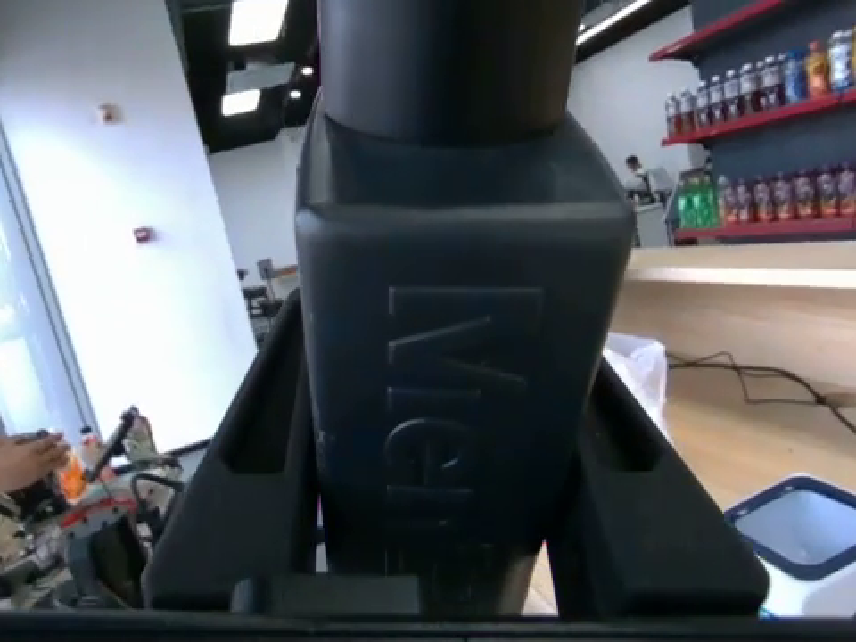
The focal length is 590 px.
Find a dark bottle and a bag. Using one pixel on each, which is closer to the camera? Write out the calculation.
Dark bottle: pixel (462, 204), depth ~ 5.6 cm
Bag: pixel (633, 353), depth ~ 64.3 cm
Comparison: 5.6 < 64.3
Closer to the camera: dark bottle
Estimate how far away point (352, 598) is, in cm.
6.0
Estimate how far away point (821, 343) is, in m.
0.728
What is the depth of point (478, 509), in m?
0.079
